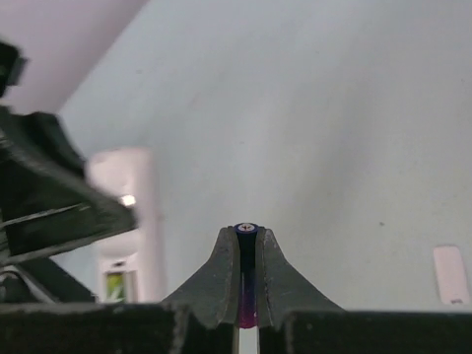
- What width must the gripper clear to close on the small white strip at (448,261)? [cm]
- ~2.9 centimeters
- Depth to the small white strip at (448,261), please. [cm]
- ~39.6 centimeters
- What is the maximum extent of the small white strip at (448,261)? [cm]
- ~5.9 centimeters
